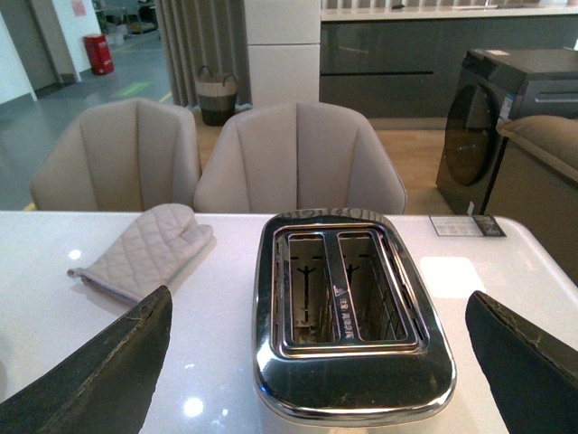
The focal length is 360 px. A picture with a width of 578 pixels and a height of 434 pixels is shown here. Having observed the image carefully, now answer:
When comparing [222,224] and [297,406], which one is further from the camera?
[222,224]

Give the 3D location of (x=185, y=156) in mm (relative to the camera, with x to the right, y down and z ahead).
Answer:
(-256, -159, 889)

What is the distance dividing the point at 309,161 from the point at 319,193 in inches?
3.39

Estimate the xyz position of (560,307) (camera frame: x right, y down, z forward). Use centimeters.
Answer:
(42.4, 13.6, 55.6)

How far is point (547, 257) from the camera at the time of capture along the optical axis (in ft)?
2.150

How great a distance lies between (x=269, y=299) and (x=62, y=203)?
0.861 m

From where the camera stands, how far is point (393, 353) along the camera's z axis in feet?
0.877

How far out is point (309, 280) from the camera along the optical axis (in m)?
0.427

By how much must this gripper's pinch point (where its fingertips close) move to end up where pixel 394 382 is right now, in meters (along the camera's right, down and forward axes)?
(0.065, 0.090, 0.148)

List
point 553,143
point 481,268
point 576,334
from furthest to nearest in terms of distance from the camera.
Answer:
point 553,143
point 481,268
point 576,334

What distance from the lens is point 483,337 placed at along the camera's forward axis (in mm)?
92

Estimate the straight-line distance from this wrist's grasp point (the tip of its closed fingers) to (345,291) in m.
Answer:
0.233

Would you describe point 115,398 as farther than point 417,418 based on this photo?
No

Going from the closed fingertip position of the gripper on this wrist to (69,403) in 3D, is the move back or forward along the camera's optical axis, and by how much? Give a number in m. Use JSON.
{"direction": "back", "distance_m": 0.040}

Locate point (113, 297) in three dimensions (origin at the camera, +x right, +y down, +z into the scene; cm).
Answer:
(-28.3, 12.3, 57.7)

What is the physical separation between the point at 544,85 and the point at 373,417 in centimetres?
176.3

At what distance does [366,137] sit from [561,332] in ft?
1.807

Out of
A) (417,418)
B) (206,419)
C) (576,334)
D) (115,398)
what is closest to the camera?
(115,398)

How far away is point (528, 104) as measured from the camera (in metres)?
1.537

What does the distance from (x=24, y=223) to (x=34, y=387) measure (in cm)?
88.0

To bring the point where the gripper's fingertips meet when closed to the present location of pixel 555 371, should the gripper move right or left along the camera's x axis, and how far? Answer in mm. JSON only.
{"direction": "right", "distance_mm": 45}

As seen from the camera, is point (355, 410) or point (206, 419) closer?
point (355, 410)

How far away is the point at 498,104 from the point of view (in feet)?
5.474

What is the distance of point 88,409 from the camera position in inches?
2.54

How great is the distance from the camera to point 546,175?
1.334 m

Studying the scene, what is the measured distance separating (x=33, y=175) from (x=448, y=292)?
997mm

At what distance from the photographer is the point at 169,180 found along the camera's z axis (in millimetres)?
943
